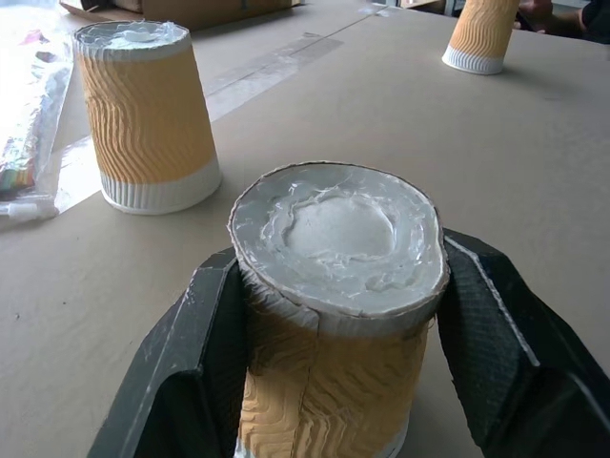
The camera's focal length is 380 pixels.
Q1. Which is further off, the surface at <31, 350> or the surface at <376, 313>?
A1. the surface at <31, 350>

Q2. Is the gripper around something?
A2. Yes, it is.

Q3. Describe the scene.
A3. A dark gripper is around an upside-down paper cup with a wavy tan sleeve. Two similar cups stand farther away on a brown surface with strips of clear tape. A plastic bag lies at the left, and part of a person's hand shows at the top right.

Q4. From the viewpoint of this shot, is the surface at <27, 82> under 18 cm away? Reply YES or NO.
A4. NO

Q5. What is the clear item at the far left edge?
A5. Bag

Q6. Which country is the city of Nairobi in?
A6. Nairobi is in Kenya.

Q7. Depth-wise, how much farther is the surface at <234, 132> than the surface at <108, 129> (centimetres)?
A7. 9.7 cm

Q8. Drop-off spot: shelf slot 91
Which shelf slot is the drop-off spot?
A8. The drop-off spot is shelf slot 91.

